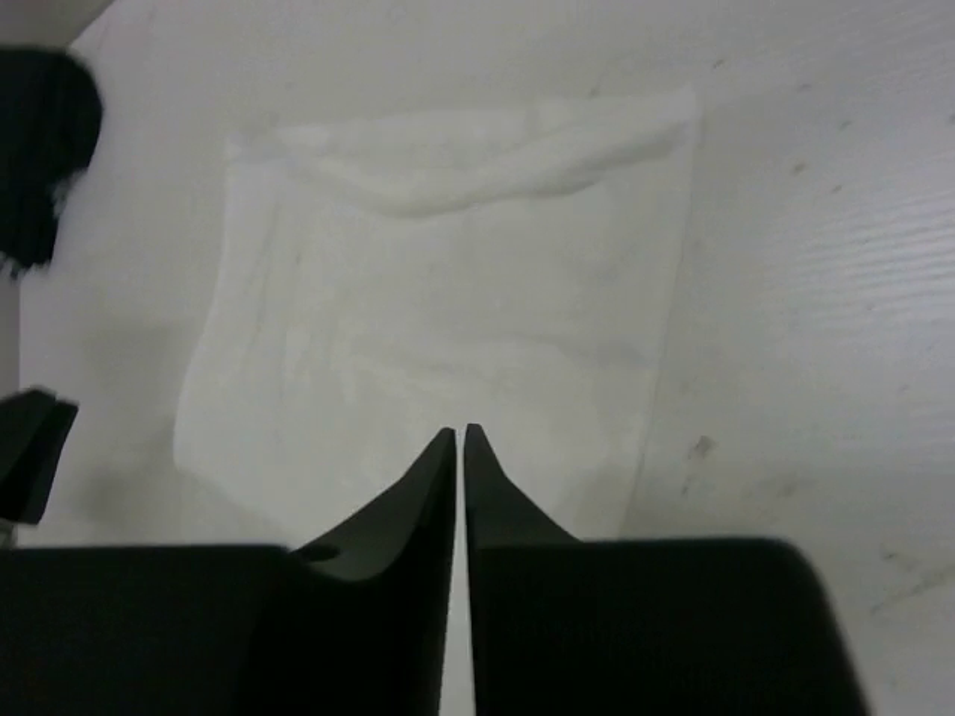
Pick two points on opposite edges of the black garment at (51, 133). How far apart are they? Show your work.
True size ≈ 19.4 cm
Edge pixels: (51, 51), (51, 257)
Size in the image = 257 − 51 = 206 px
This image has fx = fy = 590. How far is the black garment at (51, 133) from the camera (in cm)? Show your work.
Depth = focal length × true size ÷ size in the image = 590 × 19.4 ÷ 206 = 55.6 cm
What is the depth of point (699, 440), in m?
0.23
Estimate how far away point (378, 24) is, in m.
0.34
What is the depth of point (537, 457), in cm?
26.7
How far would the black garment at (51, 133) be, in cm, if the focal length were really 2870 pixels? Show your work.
Depth = focal length × true size ÷ size in the image = 2870 × 19.4 ÷ 206 = 270.3 cm
